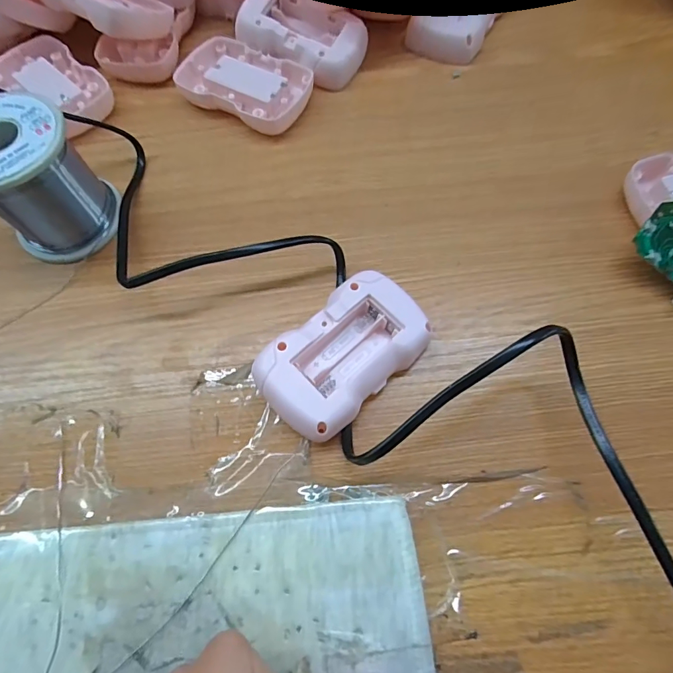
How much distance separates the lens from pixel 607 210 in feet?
0.830

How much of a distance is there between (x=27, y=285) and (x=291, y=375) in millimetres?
173

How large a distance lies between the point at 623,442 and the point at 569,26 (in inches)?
11.97

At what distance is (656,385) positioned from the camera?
214 millimetres

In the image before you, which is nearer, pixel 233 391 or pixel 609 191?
pixel 233 391

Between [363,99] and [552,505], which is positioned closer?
[552,505]

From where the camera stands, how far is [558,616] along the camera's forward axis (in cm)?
17.7

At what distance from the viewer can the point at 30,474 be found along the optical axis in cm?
20.7

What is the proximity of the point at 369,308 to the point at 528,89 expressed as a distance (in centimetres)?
20.2

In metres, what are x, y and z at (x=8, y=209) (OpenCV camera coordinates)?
(-0.174, -0.067, 0.227)

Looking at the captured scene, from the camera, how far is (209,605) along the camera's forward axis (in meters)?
0.177

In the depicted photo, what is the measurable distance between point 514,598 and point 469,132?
0.856 feet

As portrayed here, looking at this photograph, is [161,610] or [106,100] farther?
[106,100]

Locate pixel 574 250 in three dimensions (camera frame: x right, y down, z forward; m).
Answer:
(0.135, -0.049, 0.243)

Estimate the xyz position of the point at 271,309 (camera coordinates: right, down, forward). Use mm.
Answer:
(-36, -15, 237)

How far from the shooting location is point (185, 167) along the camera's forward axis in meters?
0.279

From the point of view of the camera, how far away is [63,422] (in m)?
0.216

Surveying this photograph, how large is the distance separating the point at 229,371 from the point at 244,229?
0.090m

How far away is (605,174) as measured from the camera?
261 mm

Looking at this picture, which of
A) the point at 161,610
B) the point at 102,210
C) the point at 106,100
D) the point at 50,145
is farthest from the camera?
the point at 106,100

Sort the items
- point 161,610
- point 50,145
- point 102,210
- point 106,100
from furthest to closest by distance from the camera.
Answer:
point 106,100
point 102,210
point 50,145
point 161,610

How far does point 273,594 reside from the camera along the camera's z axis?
6.98 inches

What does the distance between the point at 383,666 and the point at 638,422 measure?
6.27 inches
